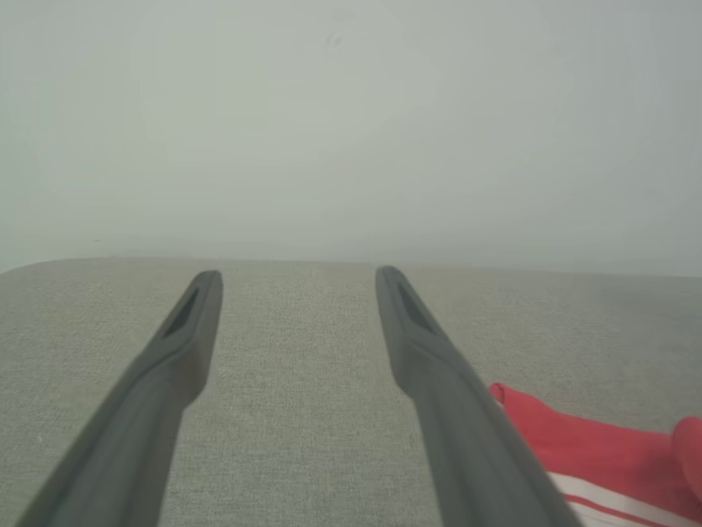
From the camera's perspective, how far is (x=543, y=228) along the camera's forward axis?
692 mm

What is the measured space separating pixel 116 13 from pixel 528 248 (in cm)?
73.2

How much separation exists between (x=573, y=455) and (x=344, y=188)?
1.515ft

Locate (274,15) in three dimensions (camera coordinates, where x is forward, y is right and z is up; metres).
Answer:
(0.496, -0.102, 0.330)

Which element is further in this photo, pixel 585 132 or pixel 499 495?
pixel 585 132

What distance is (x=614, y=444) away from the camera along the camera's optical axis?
0.274 m

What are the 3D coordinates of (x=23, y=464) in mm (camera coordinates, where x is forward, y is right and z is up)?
(220, -202, -125)

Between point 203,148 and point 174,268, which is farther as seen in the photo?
point 203,148

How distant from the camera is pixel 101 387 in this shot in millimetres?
275

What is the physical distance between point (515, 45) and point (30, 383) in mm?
671

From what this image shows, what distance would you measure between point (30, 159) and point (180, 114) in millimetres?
259

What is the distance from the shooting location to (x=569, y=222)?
691 mm

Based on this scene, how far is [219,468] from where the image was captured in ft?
0.769

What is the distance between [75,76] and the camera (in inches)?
19.88

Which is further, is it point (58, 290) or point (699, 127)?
point (699, 127)

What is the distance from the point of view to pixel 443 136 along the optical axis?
596 mm

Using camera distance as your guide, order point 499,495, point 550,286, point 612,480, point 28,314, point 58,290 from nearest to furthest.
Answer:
1. point 499,495
2. point 612,480
3. point 28,314
4. point 58,290
5. point 550,286

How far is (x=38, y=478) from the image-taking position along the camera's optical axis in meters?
0.214

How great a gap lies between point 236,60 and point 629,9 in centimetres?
54.6

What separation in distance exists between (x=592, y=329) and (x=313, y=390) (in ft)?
0.930

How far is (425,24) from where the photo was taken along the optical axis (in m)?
0.519

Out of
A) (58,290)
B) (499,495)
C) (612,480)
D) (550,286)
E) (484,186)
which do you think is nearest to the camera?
(499,495)

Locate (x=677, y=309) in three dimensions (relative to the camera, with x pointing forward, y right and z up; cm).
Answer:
(45.3, 36.2, -5.1)
